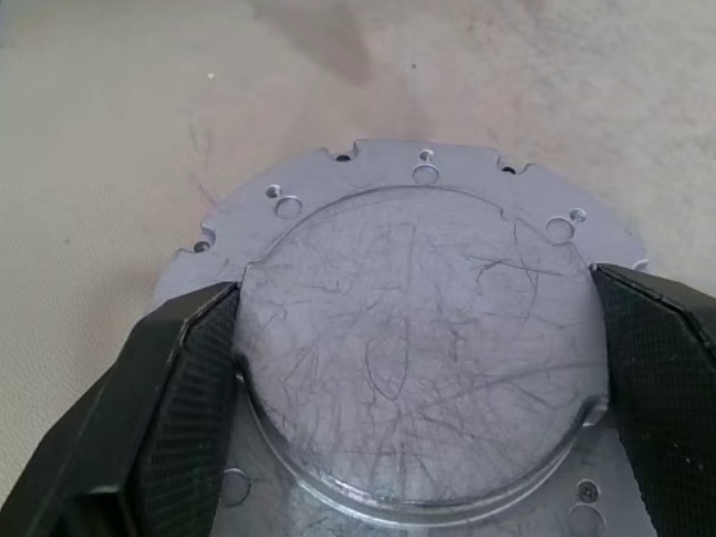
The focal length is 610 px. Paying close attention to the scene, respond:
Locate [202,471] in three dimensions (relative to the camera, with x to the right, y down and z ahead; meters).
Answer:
(-0.020, 0.026, 0.077)

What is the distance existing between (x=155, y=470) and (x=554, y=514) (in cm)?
5.3

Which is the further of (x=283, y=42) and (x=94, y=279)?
(x=283, y=42)

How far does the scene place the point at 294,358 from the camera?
92mm

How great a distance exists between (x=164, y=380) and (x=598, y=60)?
16.9 cm

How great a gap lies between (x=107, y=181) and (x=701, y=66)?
17.9 cm

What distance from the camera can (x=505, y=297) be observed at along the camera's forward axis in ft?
0.317

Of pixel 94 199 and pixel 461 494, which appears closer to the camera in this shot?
pixel 461 494

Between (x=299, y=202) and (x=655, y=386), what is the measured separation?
66mm

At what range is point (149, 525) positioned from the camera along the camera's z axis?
0.061m

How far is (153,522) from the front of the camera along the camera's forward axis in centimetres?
6.1

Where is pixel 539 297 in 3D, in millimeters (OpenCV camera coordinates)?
(29, 5, 97)

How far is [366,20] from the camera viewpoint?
19.0cm

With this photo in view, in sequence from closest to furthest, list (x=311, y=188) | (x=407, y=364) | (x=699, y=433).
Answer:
(x=699, y=433) → (x=407, y=364) → (x=311, y=188)

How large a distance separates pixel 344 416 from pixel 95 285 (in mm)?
85

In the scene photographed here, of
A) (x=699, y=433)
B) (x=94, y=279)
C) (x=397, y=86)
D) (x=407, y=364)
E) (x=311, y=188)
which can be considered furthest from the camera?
(x=397, y=86)

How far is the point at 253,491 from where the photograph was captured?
0.085m

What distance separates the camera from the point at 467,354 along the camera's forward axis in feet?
0.301

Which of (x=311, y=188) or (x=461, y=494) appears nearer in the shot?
(x=461, y=494)

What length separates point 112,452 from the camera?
0.197 ft

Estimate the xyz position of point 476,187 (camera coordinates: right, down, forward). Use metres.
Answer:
(0.022, -0.015, 0.112)

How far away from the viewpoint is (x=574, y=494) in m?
0.084
